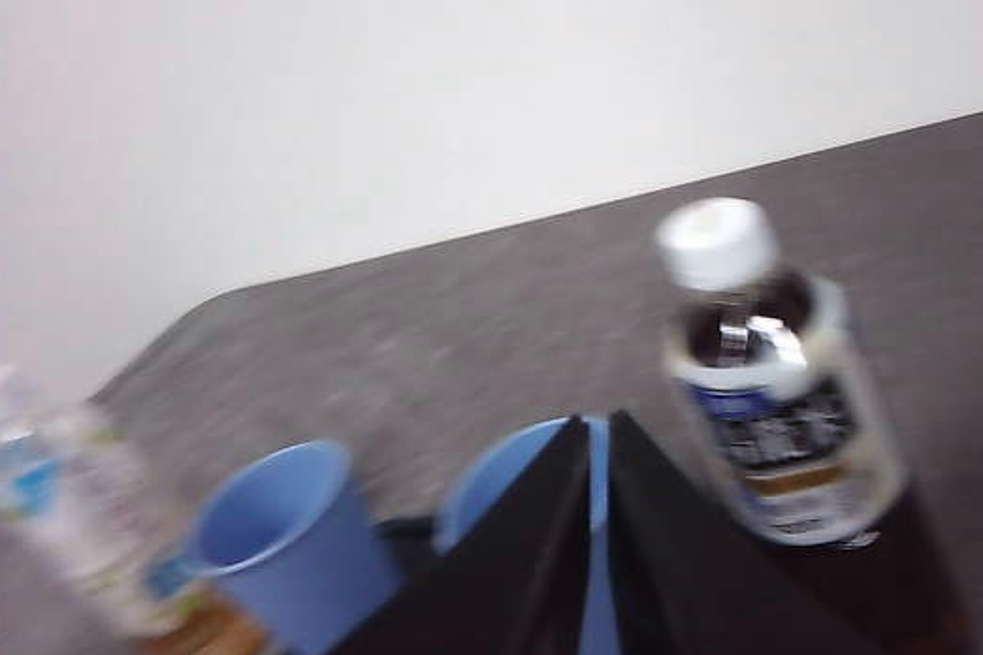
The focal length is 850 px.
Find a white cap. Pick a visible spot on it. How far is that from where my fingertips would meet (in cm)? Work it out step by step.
Where the fingertips would meet: at (601, 442), depth ≈ 12.3 cm
White cap: at (716, 245), depth ≈ 25.5 cm
Forward = object depth − fingertip depth = 25.5 − 12.3 = 13.2 cm
Right of the fingertips ≈ 3.6 cm
Down from the fingertips ≈ -2.7 cm
Total distance = √(forward² + right² + down²) = √(13.2² + 3.6² + (-2.7)²) = 13.9 cm
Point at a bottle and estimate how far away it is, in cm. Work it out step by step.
Pixel: (761, 358)
Edges: (711, 478), (884, 412)
Apparent size = √((884 − 711)² + (478 − 412)²) = 185 px
Physical size ≈ 6.1 cm
Depth = focal length × physical size / apparent size = 850 × 6.1 / 185 = 28.0 cm
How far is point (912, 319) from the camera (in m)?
0.515
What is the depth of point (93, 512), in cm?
42.7
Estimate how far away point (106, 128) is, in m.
0.974
